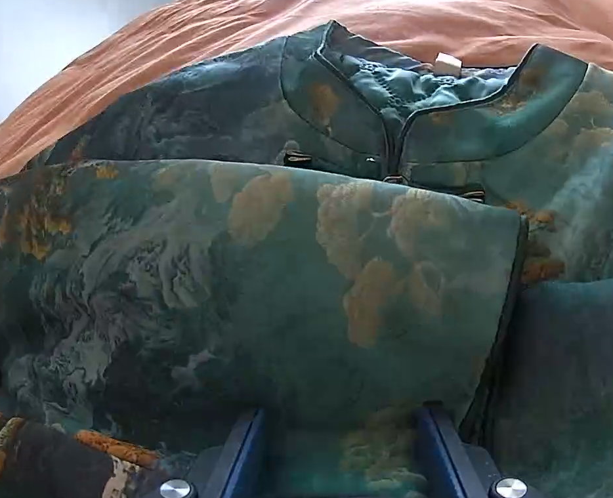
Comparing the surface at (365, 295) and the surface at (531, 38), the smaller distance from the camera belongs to the surface at (365, 295).
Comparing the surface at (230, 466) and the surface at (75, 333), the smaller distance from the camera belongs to the surface at (230, 466).
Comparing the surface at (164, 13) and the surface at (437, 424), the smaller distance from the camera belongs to the surface at (437, 424).
